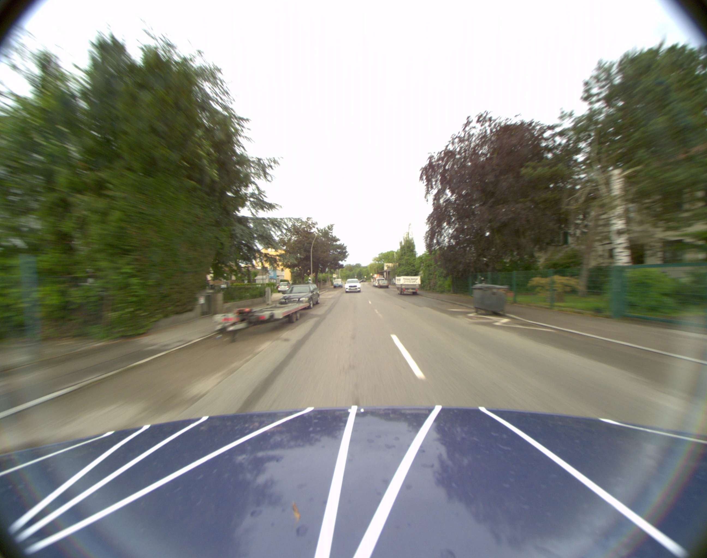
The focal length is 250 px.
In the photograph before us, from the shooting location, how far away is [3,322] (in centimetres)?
734

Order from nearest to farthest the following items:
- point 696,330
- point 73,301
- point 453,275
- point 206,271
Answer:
1. point 696,330
2. point 73,301
3. point 206,271
4. point 453,275

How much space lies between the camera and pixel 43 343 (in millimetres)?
7394

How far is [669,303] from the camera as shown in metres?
7.41

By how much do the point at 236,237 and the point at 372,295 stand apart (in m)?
15.5

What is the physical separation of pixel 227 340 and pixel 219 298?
5958 millimetres

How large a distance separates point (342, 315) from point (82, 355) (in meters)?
8.19

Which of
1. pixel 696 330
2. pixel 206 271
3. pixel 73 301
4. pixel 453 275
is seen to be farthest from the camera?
pixel 453 275

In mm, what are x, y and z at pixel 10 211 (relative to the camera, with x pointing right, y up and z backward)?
(-9721, 1924, -7151)

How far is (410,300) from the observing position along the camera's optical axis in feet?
62.7

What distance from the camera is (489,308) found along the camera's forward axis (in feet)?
33.0

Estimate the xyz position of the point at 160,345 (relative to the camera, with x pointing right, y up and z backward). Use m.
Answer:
(-5.36, -1.85, -6.96)

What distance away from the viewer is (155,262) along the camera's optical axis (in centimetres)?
754

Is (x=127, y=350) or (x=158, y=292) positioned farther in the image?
(x=158, y=292)

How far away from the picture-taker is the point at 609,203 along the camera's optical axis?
953cm

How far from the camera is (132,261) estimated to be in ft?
22.8

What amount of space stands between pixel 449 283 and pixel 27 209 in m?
22.7

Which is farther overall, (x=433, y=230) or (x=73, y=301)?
(x=433, y=230)

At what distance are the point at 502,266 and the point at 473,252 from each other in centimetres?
431

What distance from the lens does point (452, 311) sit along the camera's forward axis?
12.4 meters

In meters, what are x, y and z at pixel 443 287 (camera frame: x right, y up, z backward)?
(8.54, -0.80, -23.36)

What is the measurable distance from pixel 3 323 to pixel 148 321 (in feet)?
12.9

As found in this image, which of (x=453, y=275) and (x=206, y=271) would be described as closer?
(x=206, y=271)
